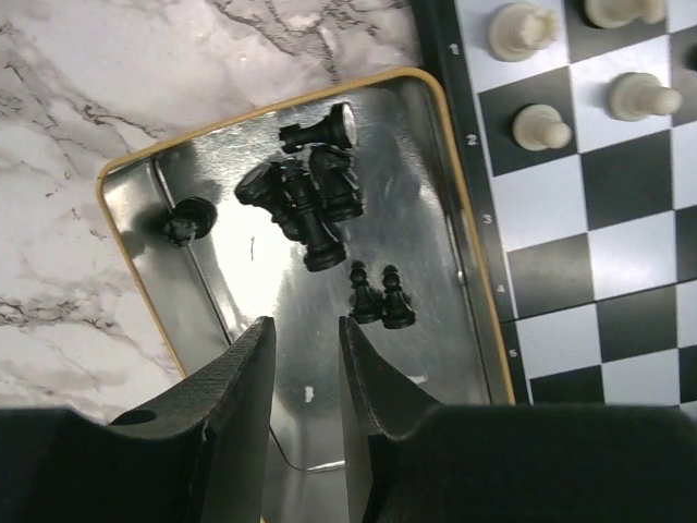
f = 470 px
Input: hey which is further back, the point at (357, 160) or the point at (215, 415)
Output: The point at (357, 160) is deeper.
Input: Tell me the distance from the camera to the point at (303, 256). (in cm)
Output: Approximately 21 centimeters.
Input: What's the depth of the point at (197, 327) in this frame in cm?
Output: Approximately 20 centimeters.
